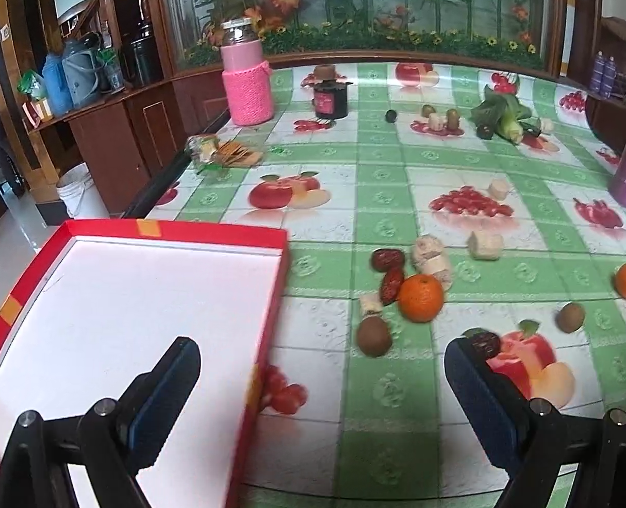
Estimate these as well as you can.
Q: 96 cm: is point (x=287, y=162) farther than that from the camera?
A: No
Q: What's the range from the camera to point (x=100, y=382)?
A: Roughly 17.6 cm from the viewpoint.
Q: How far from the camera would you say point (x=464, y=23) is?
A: 99.6 cm, roughly.
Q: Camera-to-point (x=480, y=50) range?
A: It's 104.4 cm away.
